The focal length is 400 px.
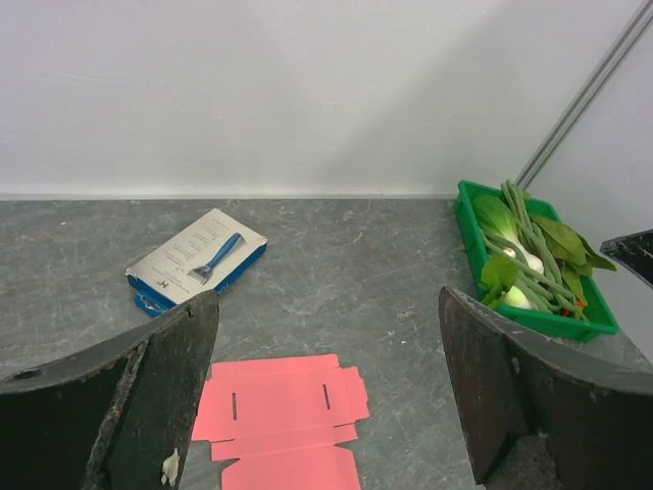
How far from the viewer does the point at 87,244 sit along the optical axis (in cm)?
61.3

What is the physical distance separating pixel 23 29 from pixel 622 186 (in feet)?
3.490

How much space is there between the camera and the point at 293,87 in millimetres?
676

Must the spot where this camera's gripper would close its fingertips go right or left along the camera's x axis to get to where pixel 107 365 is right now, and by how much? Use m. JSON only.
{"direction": "left", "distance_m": 0.043}

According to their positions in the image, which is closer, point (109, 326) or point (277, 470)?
point (277, 470)

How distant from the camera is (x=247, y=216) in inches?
29.28

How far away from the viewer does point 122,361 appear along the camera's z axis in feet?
0.271

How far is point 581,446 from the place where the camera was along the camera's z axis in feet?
0.212

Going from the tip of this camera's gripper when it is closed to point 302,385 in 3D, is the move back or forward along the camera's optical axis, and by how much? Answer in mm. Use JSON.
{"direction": "forward", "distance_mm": 398}

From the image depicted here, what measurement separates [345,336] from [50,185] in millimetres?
553

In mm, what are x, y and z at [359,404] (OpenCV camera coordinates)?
(37, 219, 550)

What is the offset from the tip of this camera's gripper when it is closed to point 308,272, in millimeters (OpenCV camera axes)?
(-39, 26, 541)

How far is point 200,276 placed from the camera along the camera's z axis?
585mm

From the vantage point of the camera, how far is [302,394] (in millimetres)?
538

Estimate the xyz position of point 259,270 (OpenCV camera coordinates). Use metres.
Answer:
(-0.122, 0.040, 0.665)

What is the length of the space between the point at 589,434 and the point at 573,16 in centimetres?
91.2

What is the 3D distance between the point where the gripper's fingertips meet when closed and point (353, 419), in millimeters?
441

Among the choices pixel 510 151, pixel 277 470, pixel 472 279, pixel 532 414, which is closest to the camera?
pixel 532 414

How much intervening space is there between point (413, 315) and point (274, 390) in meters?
0.273

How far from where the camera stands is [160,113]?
0.639 metres

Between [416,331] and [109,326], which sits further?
[416,331]

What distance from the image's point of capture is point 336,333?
0.620m

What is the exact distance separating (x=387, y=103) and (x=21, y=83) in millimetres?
575

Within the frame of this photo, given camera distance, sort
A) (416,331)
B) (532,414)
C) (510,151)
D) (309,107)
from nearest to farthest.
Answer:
1. (532,414)
2. (416,331)
3. (309,107)
4. (510,151)

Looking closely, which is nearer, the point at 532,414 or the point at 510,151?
the point at 532,414

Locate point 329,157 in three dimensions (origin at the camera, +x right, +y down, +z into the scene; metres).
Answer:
(-0.008, -0.178, 0.808)

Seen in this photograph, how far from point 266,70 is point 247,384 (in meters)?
0.479
